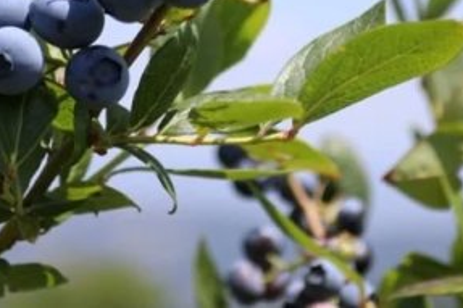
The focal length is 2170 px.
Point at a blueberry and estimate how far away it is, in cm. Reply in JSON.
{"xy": [66, 16], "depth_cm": 50.6}
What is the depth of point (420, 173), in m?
0.76
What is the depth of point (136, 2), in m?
0.50
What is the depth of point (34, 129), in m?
0.52
